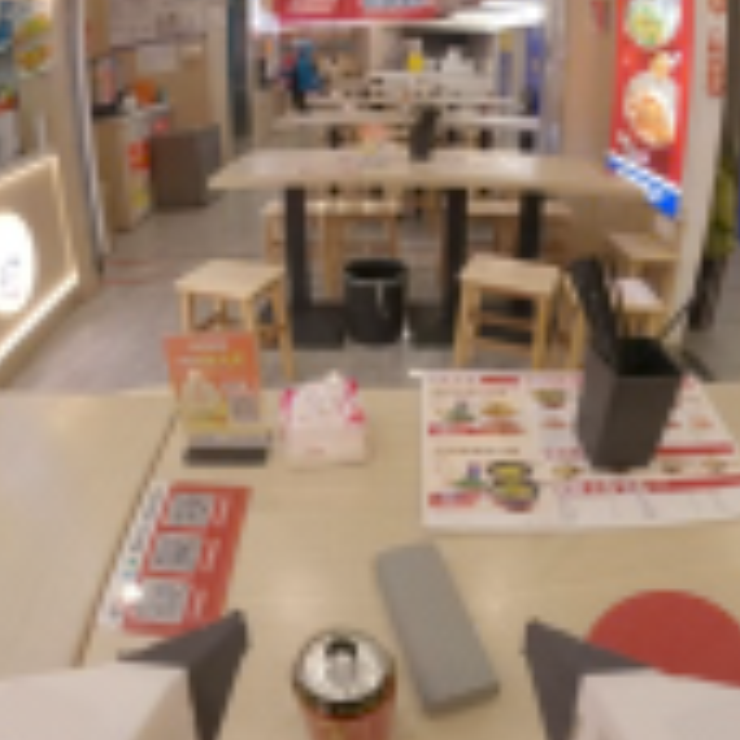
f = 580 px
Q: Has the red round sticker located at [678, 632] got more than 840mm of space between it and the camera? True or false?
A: False.
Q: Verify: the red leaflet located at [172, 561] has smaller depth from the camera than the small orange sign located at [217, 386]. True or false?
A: True.
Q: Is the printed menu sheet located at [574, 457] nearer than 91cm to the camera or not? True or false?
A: True.
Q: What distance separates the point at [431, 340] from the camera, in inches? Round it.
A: The depth is 95in.
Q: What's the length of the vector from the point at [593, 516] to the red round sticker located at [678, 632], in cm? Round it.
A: Looks like 17cm.
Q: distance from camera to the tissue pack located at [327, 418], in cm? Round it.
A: Roughly 63cm from the viewpoint.
